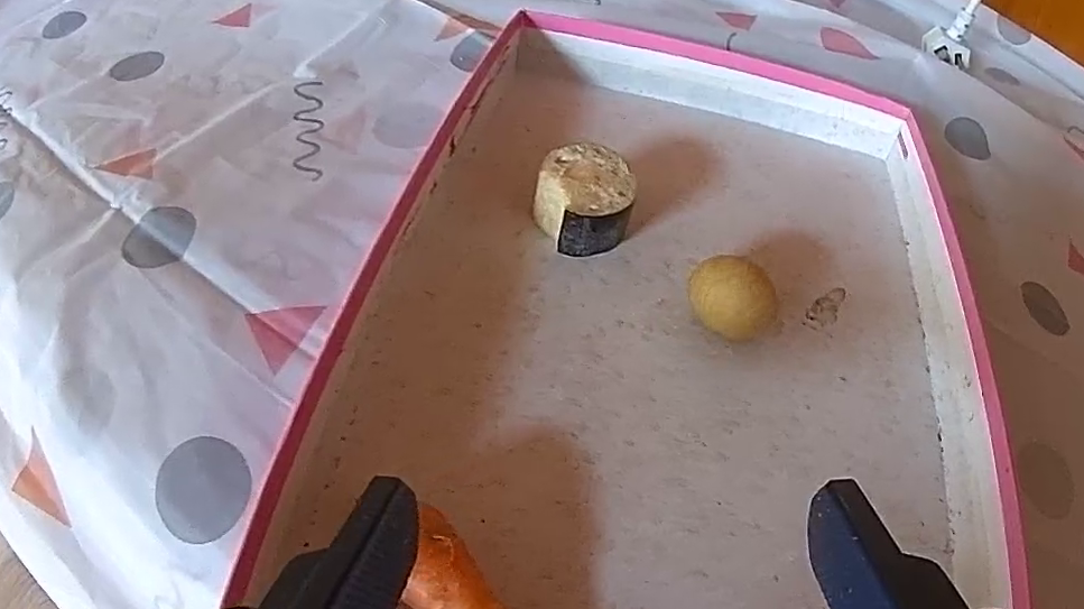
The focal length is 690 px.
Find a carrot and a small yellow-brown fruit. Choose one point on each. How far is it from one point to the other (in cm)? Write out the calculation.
Carrot: at (445, 588), depth: about 13.7 cm
Small yellow-brown fruit: at (731, 294), depth: about 20.4 cm
Difference in the image plane: about 9.6 cm
Depth difference = 20.4 - 13.7 = 6.7 cm
Total distance = sqrt(difference in the image plane^2 + depth difference^2) = sqrt(9.6^2 + 6.7^2) = 11.7 cm
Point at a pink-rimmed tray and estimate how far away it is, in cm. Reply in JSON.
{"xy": [626, 466], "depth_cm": 18.3}
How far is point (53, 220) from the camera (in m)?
0.199
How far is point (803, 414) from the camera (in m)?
0.204
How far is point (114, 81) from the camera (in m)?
0.261
